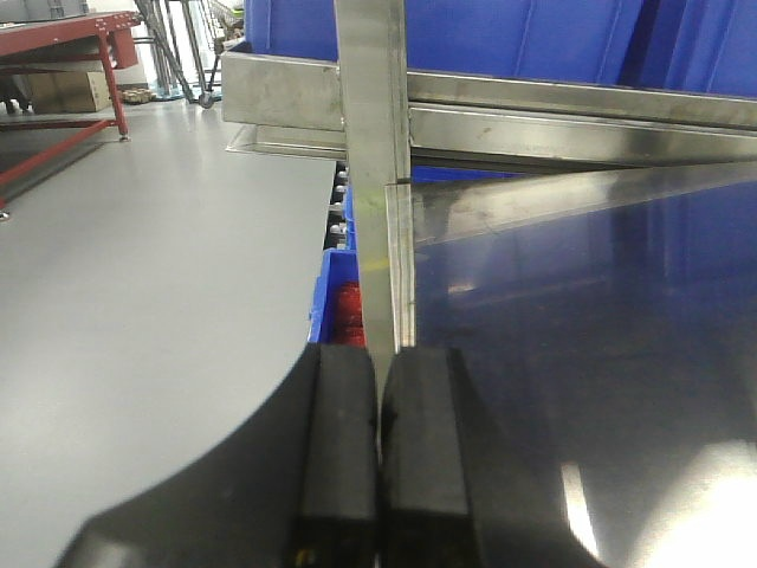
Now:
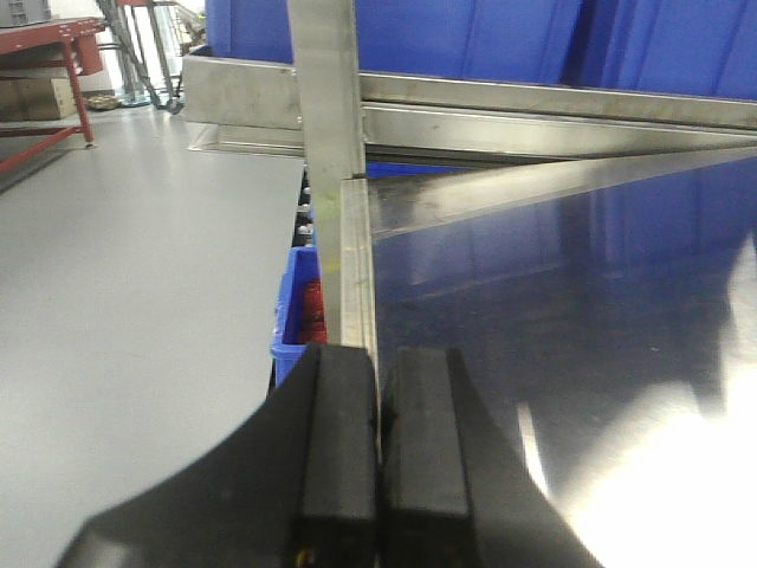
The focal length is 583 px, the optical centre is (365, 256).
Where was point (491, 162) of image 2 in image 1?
[546, 168]
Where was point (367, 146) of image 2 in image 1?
[413, 149]
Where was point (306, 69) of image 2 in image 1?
[351, 67]
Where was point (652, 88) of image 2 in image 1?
[721, 90]
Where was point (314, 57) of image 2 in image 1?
[359, 54]
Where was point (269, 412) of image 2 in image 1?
on the gripper
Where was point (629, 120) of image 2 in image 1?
[697, 125]
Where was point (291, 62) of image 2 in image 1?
[335, 59]
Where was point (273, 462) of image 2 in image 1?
on the gripper
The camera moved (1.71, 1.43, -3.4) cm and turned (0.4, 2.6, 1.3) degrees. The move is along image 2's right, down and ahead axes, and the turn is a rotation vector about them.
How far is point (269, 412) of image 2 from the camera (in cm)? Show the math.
Same point in image 1: it moves with the camera, so can't triangulate
Depth ≈ 9.0 cm
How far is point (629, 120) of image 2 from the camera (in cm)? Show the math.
Same point in image 1: (697, 125)
Lens distortion: small
With the camera's turn undone = (697, 125) rotated by (-0.4, -2.6, -1.3) degrees = (659, 125)
Disparity in x = 659 - 629 = 30 px
Pixels from centre = 659 - 365 = 294 px
Depth = (focal length × move right - pixels from centre × move ahead) / disparity = (583 × 1.71 - 294 × (-3.4)) / 30 = (996.93 - (-999.6)) / 30 = 1996.53 / 30 = 66.6 cm
